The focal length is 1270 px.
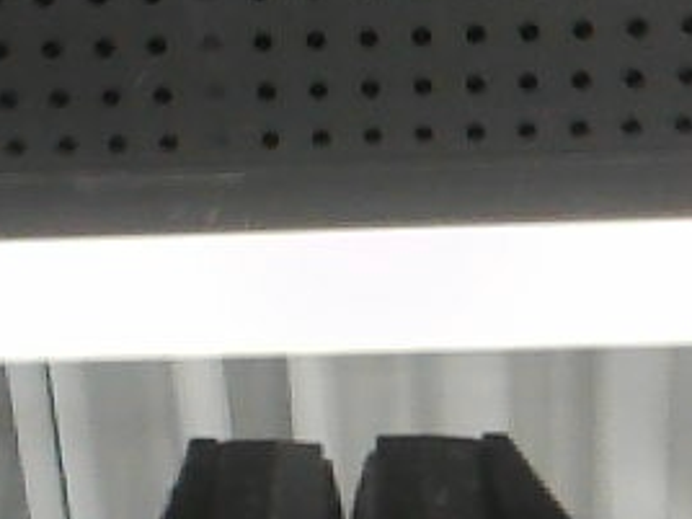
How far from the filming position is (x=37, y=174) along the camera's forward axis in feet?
1.321

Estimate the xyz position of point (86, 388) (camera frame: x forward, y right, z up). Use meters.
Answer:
(1.263, -0.255, -0.126)

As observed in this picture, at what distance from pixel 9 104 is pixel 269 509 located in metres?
0.315

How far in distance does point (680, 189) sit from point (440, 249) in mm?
78

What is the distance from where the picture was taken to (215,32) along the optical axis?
14.92 inches

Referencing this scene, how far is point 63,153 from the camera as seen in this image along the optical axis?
40.0 centimetres

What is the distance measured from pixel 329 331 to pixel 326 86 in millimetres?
76

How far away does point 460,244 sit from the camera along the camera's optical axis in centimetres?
40.4

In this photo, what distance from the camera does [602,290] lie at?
39.7cm

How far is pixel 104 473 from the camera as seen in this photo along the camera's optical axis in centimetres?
131.4

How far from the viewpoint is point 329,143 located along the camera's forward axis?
1.300ft

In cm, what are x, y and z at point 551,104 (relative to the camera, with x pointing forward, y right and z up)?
(38.8, 6.3, 4.8)

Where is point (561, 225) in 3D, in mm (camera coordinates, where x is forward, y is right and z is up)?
(407, 69, 11)

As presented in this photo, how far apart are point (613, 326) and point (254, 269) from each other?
0.113 m

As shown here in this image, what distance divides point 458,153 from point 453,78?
0.025 meters

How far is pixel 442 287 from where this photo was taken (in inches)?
15.71

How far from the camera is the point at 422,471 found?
0.109 m

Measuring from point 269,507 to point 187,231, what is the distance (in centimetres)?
31.3
